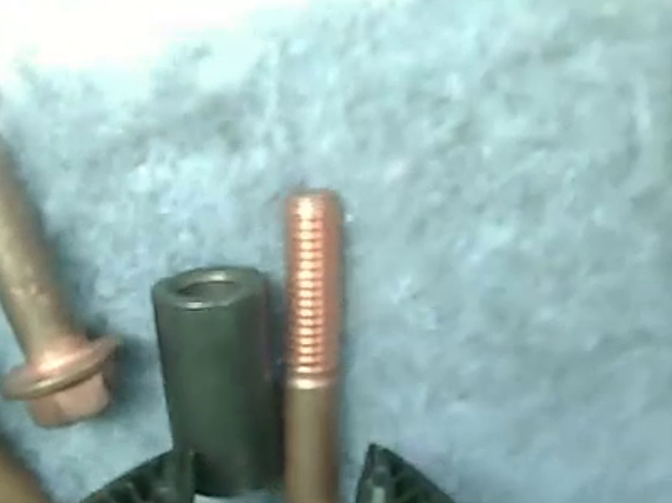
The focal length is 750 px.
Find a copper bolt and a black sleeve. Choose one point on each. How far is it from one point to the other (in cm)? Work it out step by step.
Copper bolt: pixel (306, 380), depth ≈ 11.9 cm
Black sleeve: pixel (219, 373), depth ≈ 11.3 cm
Difference across the image ≈ 1.4 cm
Depth difference = 11.9 − 11.3 = 0.6 cm
Total distance = √(difference across the image² + depth difference²) = √(1.4² + 0.6²) = 1.5 cm
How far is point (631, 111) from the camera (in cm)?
10.9
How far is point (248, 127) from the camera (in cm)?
11.2
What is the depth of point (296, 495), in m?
0.126
